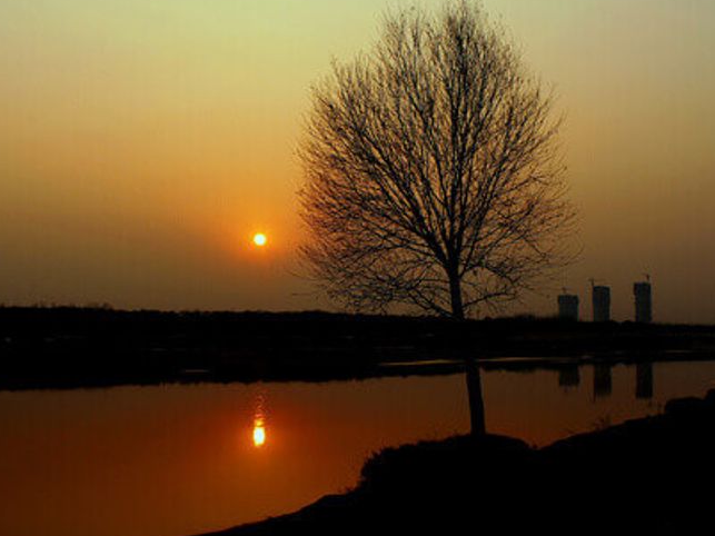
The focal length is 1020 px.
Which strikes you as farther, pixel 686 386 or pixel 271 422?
pixel 686 386

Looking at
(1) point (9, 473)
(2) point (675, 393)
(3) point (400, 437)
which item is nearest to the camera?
(1) point (9, 473)

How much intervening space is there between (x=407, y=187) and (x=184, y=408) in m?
10.2

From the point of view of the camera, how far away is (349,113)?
93.5ft

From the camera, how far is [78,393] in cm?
3601

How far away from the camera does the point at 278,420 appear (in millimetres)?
29503

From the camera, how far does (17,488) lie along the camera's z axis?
1987cm

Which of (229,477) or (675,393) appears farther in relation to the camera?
(675,393)

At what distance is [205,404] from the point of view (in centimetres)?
3282

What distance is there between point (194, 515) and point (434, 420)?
492 inches

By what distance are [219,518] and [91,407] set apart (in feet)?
51.3

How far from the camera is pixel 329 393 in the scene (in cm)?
3671

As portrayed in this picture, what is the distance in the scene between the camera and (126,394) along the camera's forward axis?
117ft

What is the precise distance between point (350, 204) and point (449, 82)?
4.28 meters

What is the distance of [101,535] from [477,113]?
52.5ft

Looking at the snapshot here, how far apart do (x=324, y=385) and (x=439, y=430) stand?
42.6 ft

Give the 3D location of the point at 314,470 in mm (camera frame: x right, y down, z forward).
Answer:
(-947, 4429, 22393)

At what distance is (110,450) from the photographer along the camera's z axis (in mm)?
24305

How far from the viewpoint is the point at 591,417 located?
29793 millimetres

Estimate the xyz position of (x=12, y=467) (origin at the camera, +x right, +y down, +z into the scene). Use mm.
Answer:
(-7357, 4259, 21819)

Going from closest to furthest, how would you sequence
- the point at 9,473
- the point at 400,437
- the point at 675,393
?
the point at 9,473 < the point at 400,437 < the point at 675,393

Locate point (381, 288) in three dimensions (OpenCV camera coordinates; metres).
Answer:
(0.69, 0.58, 28.73)
